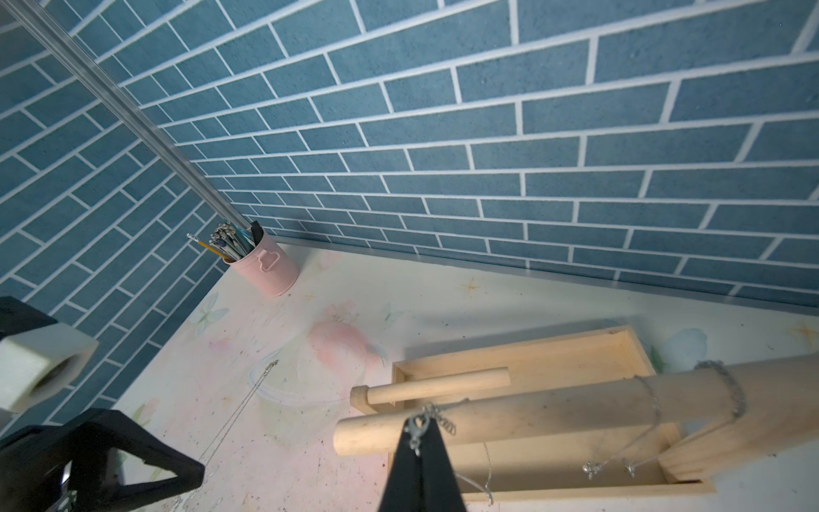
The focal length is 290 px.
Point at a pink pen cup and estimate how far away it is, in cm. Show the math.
Pixel: (265, 267)
Endpoints: (250, 251), (286, 291)
Span in pixels = √((286 - 250)² + (291 - 251)²) = 54 px
Physical span ≈ 11.1 cm
Depth = focal length × physical span / span in pixels = 290 × 11.1 / 54 = 59.6 cm
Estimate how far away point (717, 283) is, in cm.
37.0
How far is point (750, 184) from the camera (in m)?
0.276
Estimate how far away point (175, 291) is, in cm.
71.9
